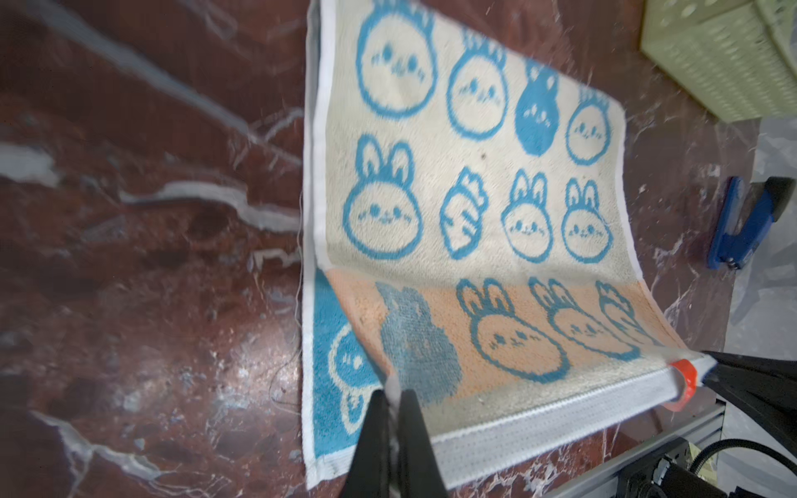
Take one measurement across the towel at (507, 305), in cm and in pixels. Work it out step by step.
Real span ≈ 23.7 cm
Opposite edges: (507, 466), (508, 50)
Span in the image = √((508 - 507)² + (466 - 50)²) = 416 px
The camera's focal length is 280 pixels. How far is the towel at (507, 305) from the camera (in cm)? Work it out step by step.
Depth = focal length × real span / span in the image = 280 × 23.7 / 416 = 16.0 cm
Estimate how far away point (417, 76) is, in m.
0.170
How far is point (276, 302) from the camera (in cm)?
14.8
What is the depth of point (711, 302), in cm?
47.0
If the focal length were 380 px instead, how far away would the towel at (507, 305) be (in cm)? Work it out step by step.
Depth = focal length × real span / span in the image = 380 × 23.7 / 416 = 21.6 cm
